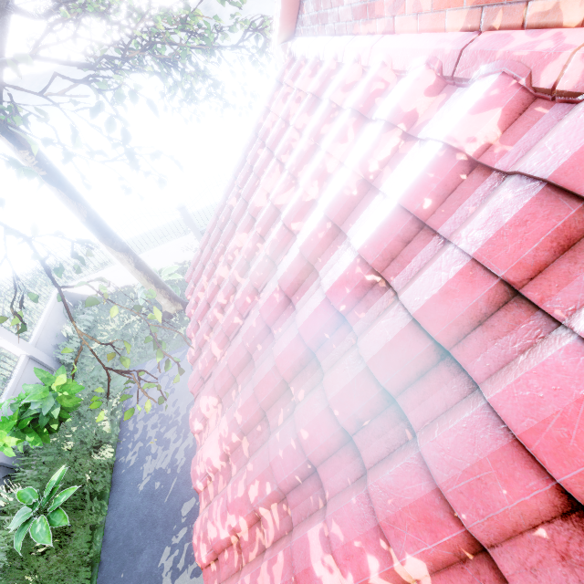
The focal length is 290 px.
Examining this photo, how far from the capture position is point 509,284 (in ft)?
4.26

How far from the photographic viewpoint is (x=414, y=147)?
204 centimetres

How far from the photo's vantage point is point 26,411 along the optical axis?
7297 millimetres

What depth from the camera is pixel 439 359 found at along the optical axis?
4.94 ft

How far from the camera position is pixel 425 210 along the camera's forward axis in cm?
176

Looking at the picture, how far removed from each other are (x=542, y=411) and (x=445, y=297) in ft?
1.96

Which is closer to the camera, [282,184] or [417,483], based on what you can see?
[417,483]

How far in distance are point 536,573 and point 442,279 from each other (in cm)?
117

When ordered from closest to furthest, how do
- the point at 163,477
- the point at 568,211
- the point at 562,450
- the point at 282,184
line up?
the point at 562,450 < the point at 568,211 < the point at 282,184 < the point at 163,477

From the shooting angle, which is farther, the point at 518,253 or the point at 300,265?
the point at 300,265

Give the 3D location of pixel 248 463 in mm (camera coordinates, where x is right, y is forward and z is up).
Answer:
(-386, 2602, -1524)

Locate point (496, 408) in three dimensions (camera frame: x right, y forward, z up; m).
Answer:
(0.83, 1.18, -0.47)

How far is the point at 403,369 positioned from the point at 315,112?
10.2ft

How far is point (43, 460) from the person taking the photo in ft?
25.4

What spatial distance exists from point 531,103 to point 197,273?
17.2ft

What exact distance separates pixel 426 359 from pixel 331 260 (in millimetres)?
1163

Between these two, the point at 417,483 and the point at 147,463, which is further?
the point at 147,463

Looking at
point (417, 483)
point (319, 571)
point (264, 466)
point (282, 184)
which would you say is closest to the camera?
point (417, 483)

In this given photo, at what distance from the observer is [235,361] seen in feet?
10.9

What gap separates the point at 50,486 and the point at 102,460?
105 centimetres

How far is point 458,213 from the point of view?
163 cm

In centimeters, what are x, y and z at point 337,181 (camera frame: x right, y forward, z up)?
(40, 256, 97)

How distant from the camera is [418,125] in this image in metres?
2.03
